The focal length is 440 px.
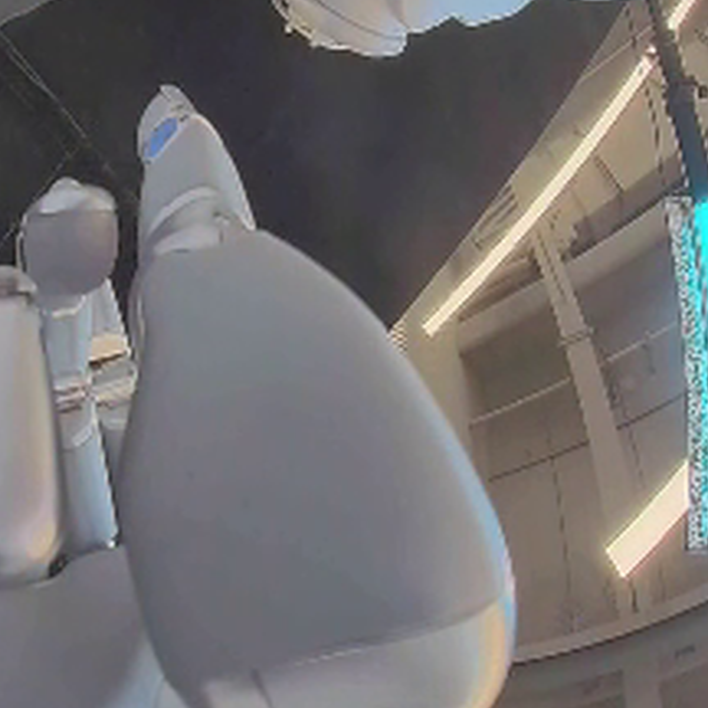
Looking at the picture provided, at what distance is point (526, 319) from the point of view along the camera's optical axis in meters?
2.877

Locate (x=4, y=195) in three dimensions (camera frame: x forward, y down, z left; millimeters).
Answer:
(562, -211, 583)

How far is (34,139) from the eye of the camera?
58.8 cm

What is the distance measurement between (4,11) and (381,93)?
969 millimetres

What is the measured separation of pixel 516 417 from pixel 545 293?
0.647m

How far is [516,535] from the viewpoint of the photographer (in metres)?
2.768

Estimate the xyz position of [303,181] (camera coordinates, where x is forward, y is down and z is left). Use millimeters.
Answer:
(1115, -357, 122)

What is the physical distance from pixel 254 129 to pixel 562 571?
8.873ft

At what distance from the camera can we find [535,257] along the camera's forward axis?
9.389 ft

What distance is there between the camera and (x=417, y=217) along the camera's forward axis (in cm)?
131.3

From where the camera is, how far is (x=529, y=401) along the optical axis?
9.537ft

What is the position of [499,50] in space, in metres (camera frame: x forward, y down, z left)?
(1.174, -0.669, -0.469)

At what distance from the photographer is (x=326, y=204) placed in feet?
3.855

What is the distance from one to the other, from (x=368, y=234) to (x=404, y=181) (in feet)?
0.519

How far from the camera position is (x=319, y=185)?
113.9 cm

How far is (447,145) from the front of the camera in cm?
124.3

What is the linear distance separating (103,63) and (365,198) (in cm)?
74.9
